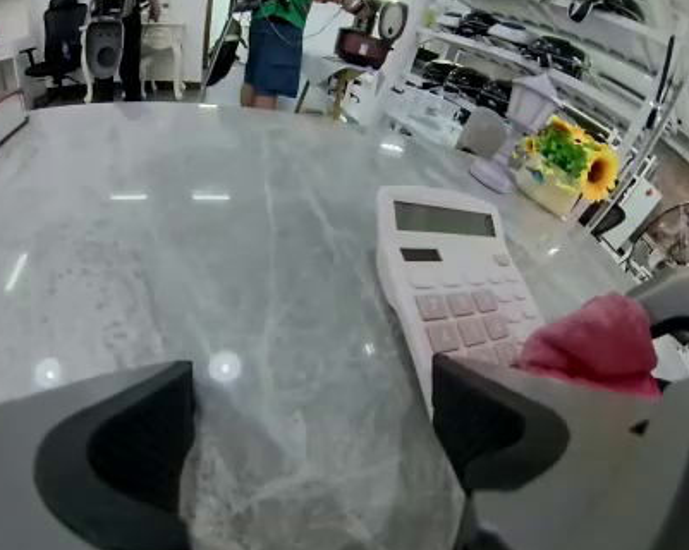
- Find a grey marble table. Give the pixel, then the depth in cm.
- (184, 231), 14.3 centimeters
